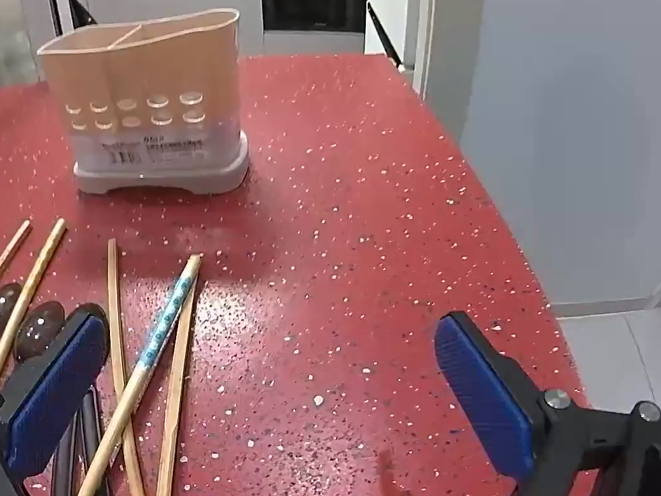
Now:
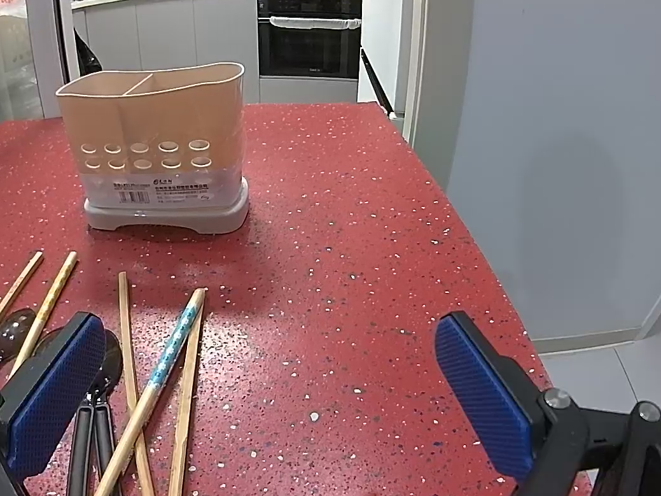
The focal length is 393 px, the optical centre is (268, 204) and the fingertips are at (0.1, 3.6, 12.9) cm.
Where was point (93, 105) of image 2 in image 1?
[78, 61]
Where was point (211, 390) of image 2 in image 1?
[205, 370]
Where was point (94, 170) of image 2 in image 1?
[81, 130]
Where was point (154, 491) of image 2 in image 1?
[143, 485]
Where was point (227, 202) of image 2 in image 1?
[224, 159]
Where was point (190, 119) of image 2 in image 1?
[181, 70]
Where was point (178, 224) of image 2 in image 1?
[172, 185]
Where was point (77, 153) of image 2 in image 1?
[63, 113]
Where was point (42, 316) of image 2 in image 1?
[28, 290]
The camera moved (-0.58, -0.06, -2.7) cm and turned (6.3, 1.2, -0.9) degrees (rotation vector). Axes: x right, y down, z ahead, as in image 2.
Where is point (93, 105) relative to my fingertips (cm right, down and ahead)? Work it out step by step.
Same point in image 1: (78, 61)
Lens distortion: too large to triangulate
Depth by eye ≈ 27.9 cm
Right of the camera ≈ -13.7 cm
Down from the camera ≈ -7.8 cm
Offset = (right, down, depth) - fingertips = (-13.7, -7.8, 27.9) - (0.1, 3.6, 12.9) = (-13.8, -11.4, 15.0) cm
Between the fingers? no
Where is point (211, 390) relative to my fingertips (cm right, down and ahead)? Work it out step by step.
Same point in image 1: (205, 370)
Lens distortion: too large to triangulate
Depth by eye ≈ 20.8 cm
Right of the camera ≈ -3.3 cm
Down from the camera ≈ 10.8 cm
Offset = (right, down, depth) - fingertips = (-3.3, 10.8, 20.8) - (0.1, 3.6, 12.9) = (-3.4, 7.2, 7.9) cm
Between the fingers? no
